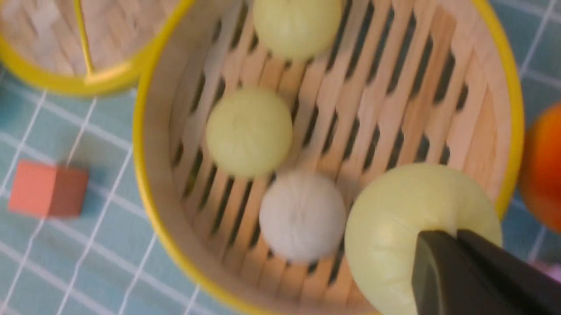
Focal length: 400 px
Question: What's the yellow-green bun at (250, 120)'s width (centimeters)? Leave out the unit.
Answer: 5.4

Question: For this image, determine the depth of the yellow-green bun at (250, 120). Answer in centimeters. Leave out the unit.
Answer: 24.1

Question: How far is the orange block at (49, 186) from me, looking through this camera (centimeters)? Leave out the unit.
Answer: 29.6

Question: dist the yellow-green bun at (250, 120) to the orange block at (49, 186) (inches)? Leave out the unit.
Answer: 6.7

